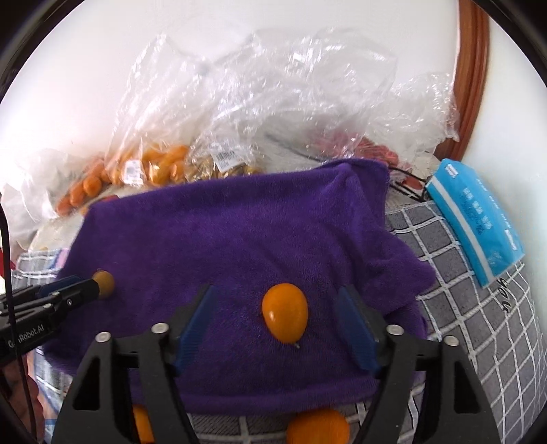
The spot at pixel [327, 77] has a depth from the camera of 15.9 centimeters.
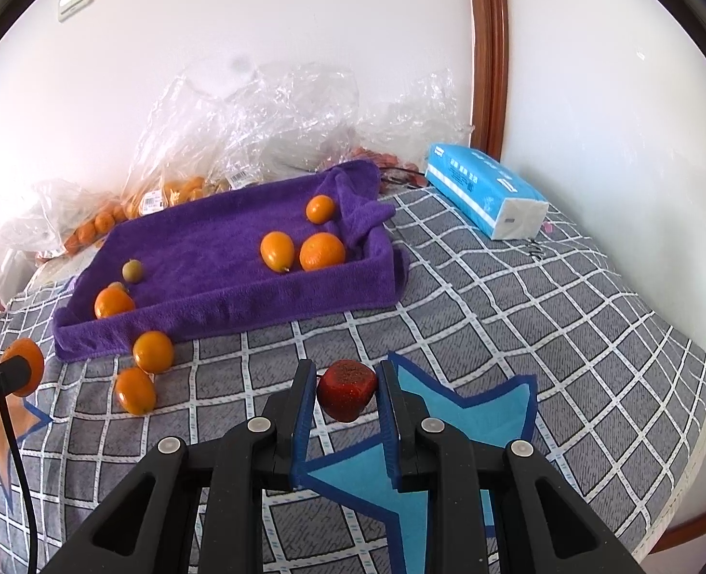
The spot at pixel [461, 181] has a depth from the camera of 32.2 centimeters.
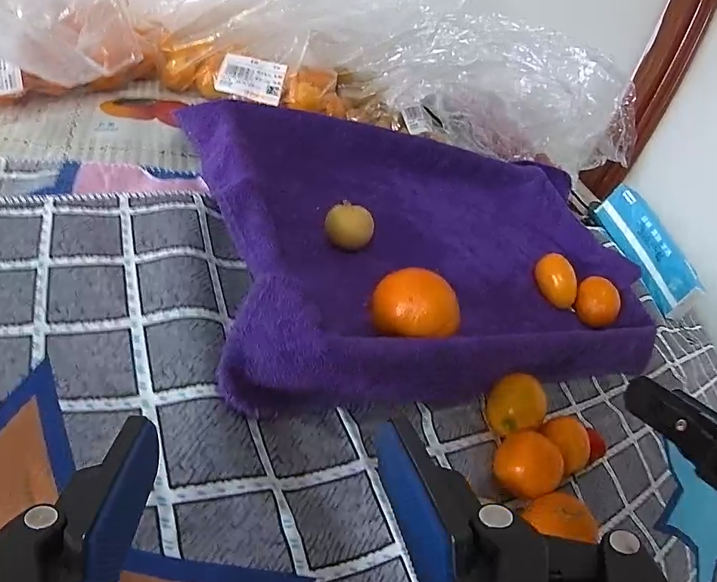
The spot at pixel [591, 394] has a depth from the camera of 29.2 centimeters.
